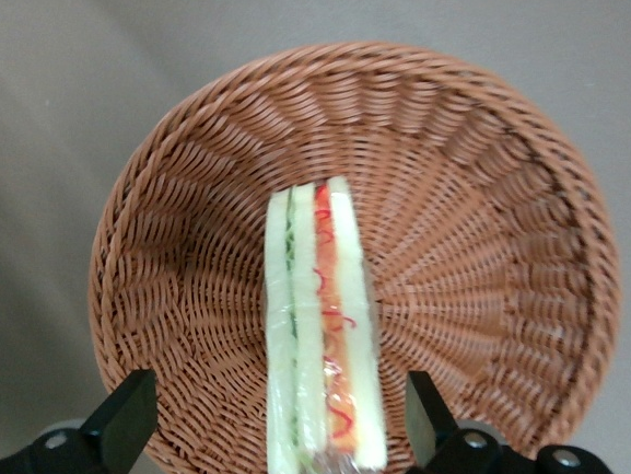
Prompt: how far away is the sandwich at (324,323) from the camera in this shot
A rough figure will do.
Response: Roughly 19 centimetres from the viewpoint.

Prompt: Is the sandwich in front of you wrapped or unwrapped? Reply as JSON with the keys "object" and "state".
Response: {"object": "sandwich", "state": "wrapped"}

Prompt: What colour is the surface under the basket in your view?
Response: Grey

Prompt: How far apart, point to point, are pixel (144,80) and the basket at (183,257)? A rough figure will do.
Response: I'd say 11 centimetres.

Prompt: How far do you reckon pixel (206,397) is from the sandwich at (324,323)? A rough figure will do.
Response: Best guess: 13 centimetres.

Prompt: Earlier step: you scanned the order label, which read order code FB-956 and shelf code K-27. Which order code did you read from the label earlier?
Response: FB-956

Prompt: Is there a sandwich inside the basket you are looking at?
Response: Yes, there is a sandwich inside the basket.

